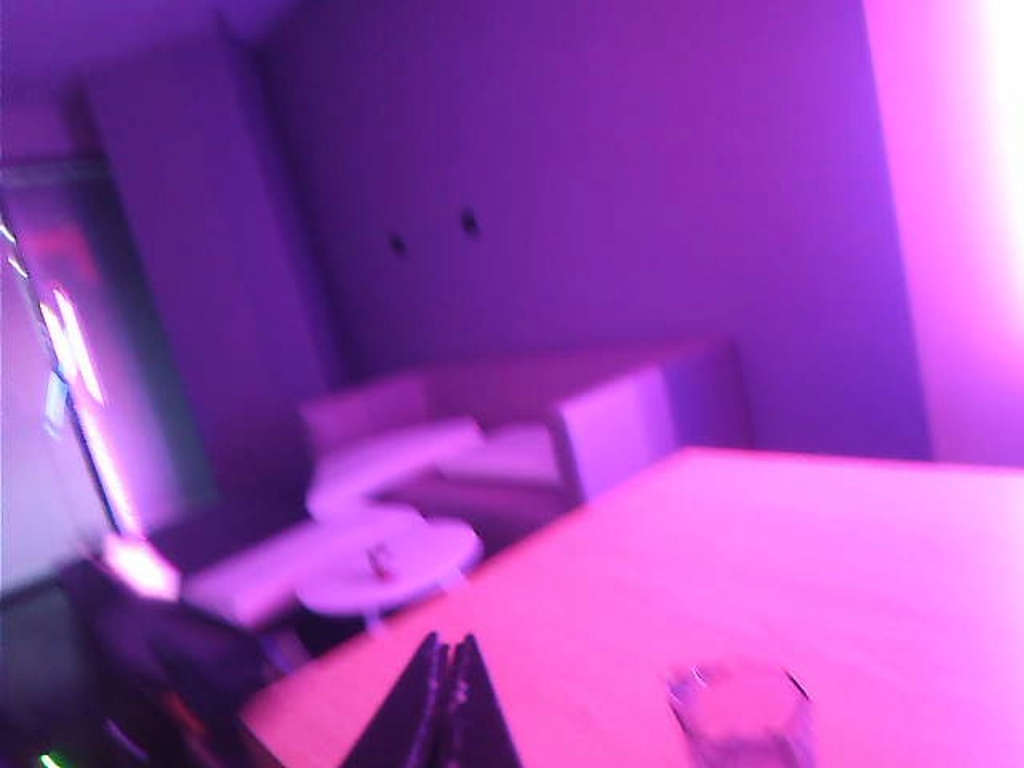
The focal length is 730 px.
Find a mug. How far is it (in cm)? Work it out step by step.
Position in the image: (741, 714)
Edge pixels: (674, 714), (810, 714)
Size in pixels = 810 - 674 = 136 px
Real size: about 8.2 cm
Distance = focal length * real size / size in pixels = 730 * 8.2 / 136 = 44.0 cm
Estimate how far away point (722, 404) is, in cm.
220.4
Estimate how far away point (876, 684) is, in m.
0.579
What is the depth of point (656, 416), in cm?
208.1
